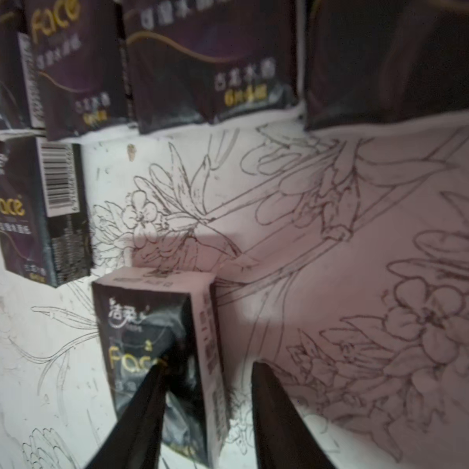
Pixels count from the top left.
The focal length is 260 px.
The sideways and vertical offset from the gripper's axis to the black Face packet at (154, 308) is 0.019m to the left and 0.026m up.
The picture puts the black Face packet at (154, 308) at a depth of 0.089m.
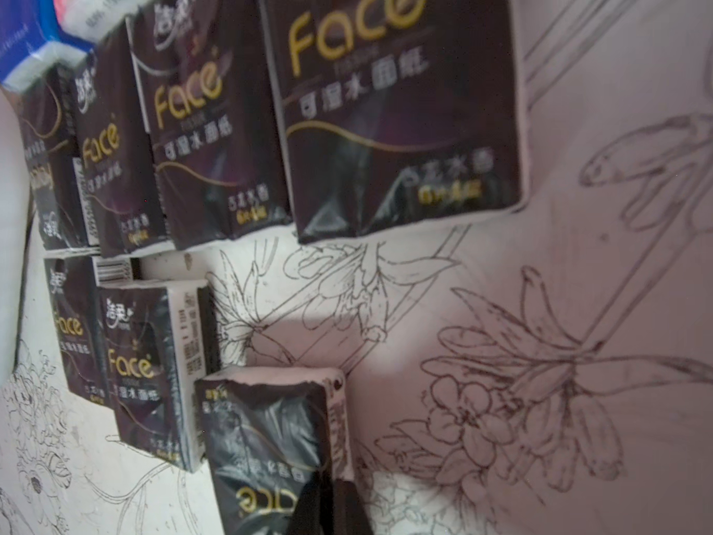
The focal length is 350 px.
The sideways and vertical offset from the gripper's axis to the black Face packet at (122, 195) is 0.068m to the left and 0.066m up.
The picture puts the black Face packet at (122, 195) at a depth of 0.115m.
